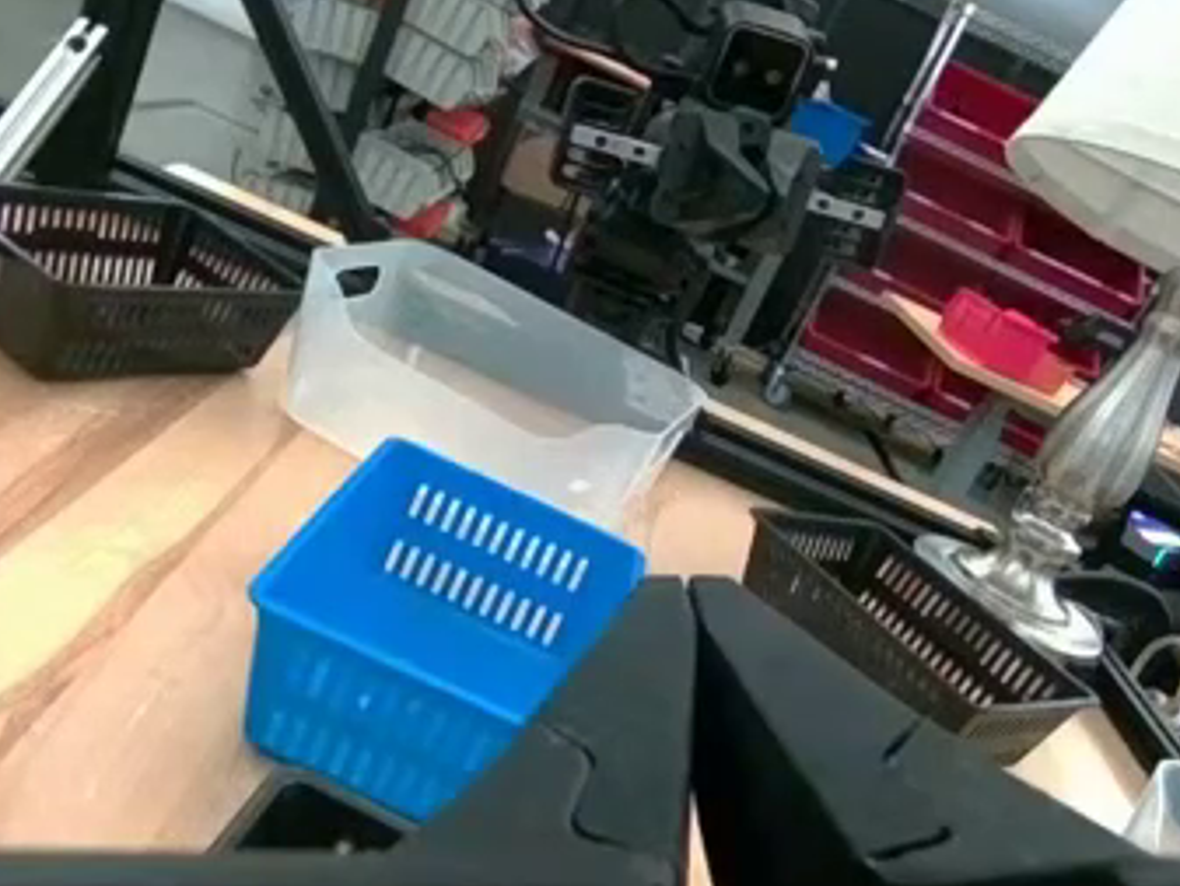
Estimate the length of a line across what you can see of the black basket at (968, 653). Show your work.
True span ≈ 16.4 cm
Edge pixels: (754, 513), (1050, 731)
Span in the image = √((1050 - 754)² + (731 - 513)²) = 368 px
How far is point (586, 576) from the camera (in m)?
0.452
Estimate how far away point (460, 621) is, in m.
0.455
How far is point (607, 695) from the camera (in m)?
0.078
